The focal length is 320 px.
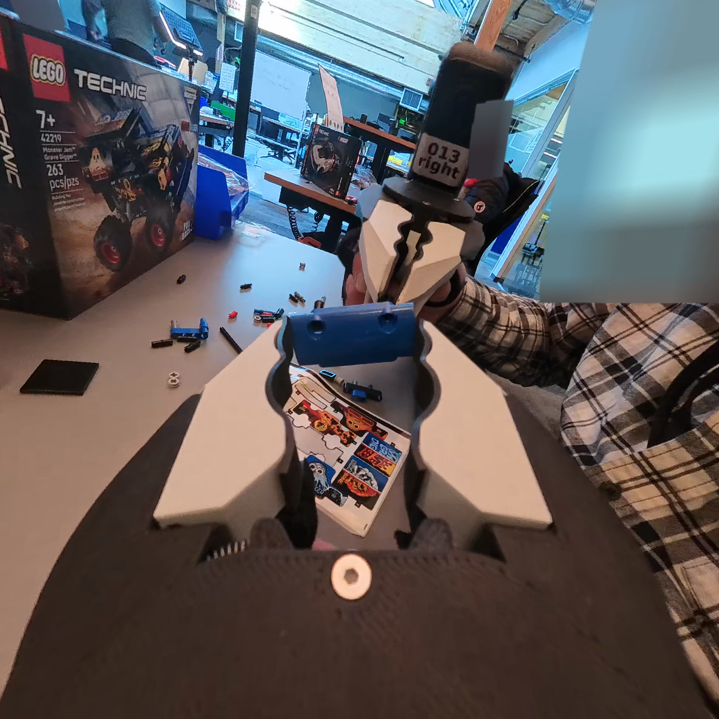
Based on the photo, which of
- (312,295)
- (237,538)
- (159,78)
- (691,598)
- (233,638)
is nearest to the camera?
(233,638)

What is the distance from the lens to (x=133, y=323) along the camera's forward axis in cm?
28.7

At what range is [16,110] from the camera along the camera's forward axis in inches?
7.26

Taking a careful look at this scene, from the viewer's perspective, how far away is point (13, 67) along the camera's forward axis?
0.175 meters

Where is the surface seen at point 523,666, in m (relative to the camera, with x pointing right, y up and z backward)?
(0.021, -0.039, -0.042)

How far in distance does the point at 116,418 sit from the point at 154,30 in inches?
121.97

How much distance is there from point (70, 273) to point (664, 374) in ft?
1.521

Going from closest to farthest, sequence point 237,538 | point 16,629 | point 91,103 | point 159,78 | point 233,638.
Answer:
point 233,638 < point 237,538 < point 16,629 < point 91,103 < point 159,78

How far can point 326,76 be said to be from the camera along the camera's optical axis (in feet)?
5.868

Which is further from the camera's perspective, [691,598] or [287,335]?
[691,598]

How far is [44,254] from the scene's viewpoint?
0.759 feet

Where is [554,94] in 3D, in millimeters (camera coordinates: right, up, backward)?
(2853, 3896, -4689)

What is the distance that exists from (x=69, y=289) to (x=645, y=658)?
358mm

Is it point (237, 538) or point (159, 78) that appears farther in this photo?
point (159, 78)

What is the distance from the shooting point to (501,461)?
72 millimetres

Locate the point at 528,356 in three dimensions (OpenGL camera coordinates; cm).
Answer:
(20.6, 0.4, -39.3)

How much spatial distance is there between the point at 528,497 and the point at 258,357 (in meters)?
0.084

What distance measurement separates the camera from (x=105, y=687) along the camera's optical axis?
0.039 m

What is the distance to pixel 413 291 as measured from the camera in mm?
158

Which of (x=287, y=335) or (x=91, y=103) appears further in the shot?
(x=91, y=103)

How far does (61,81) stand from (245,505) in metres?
0.302

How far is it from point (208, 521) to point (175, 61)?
11.932 ft

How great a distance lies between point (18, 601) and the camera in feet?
0.426
